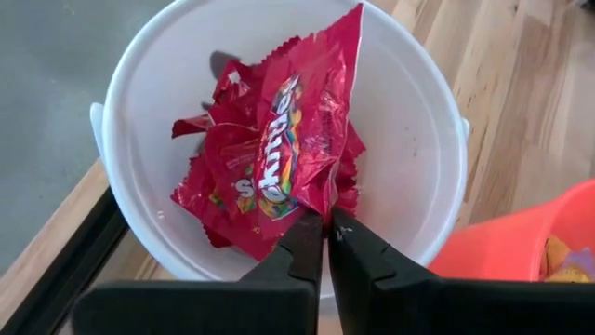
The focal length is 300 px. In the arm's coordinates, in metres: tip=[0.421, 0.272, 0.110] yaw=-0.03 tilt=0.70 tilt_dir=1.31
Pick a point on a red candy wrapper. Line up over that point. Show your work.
Red candy wrapper: pixel (278, 159)
Going straight down, the gripper lands at: (284, 248)
Gap right in the image ≈ -0.018 m
Gap up in the image ≈ 0.024 m
Image right, in the arm's axes = (cos(yaw), sin(yaw)) = (cos(-0.03), sin(-0.03)) = (1.000, -0.030)
Image up, in the arm's axes = (-sin(yaw), cos(yaw)) = (0.030, 1.000)
Move = gap right * image right + gap up * image up = -0.018 * (1.000, -0.030) + 0.024 * (0.030, 1.000) = (-0.017, 0.025) m
Target = tip + move = (0.421, 0.272) + (-0.017, 0.025) = (0.404, 0.297) m
Length of the move = sqrt((-0.017)^2 + 0.025^2) = 0.030 m
Lined up before moving (within 0.02 m)? 0.030 >= 0.02, so no
